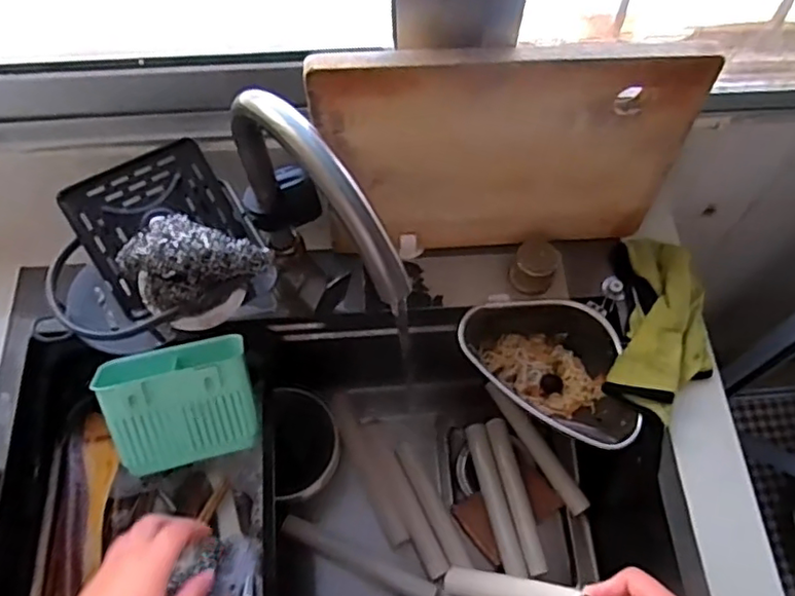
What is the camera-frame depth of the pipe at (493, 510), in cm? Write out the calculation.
Edges: (473, 424), (517, 576)
Real size across the line of sight ≈ 20.3 cm
Size in the image = √((517 − 473)² + (576 − 424)²) = 158 px
Focal length ≈ 630 px
Distance from the camera = focal length × real size / size in the image = 630 × 20.3 / 158 = 80.9 cm
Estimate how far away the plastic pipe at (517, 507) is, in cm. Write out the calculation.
Edges: (493, 418), (540, 575)
Real size across the line of sight ≈ 21.0 cm
Size in the image = √((540 − 493)² + (575 − 418)²) = 164 px
Distance from the camera = focal length × real size / size in the image = 630 × 21.0 / 164 = 80.7 cm
